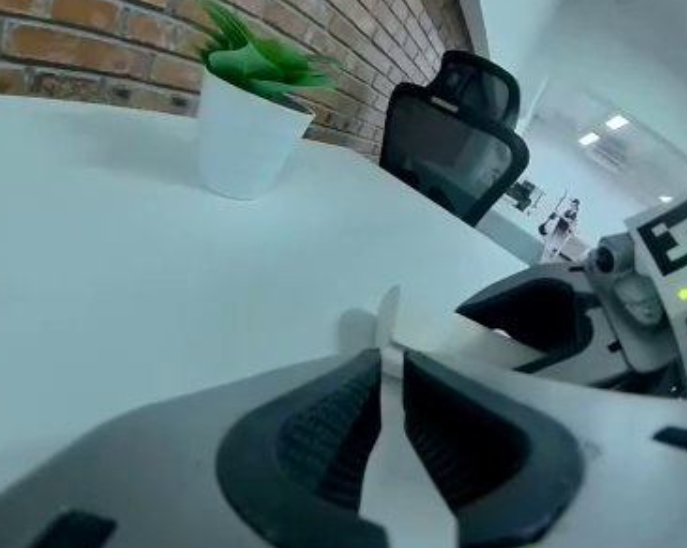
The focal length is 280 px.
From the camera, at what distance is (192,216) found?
21.5 cm

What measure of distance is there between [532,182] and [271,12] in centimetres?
472.5

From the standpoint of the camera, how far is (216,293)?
6.80 inches

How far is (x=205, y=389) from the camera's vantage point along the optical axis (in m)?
0.13

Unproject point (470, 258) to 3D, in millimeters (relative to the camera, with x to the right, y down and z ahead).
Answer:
(205, -21, 432)

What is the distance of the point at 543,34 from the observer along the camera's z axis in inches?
63.84

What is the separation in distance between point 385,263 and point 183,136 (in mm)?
296

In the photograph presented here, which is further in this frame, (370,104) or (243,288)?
(370,104)

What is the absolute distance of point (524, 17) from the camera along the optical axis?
102.0 cm

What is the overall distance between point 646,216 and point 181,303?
28.4cm

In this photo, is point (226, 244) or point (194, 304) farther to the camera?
point (226, 244)

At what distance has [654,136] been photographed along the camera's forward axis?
1.48 metres

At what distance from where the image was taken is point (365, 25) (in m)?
0.60

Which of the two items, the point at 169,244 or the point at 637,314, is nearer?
the point at 637,314

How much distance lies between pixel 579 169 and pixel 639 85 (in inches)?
85.21

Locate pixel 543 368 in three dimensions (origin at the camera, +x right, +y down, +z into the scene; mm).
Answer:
(108, 59, 135)

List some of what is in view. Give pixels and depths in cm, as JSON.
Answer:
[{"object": "black office chair", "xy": [455, 136], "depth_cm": 68.1}]

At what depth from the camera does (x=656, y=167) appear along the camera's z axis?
2.46 m
